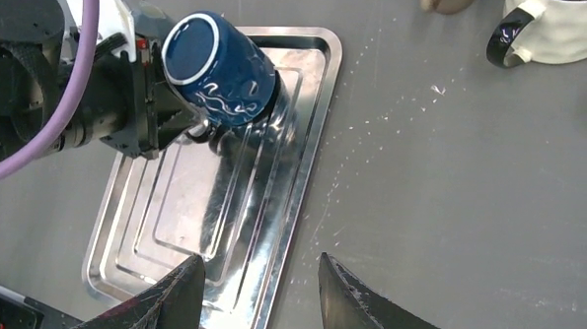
To put the mug at pixel <542, 30> at the image centre by turning the camera, should the camera turn left or right? right
Gripper shoves the mug at pixel <542, 30> sideways, camera view: which way does it go, right or left? right
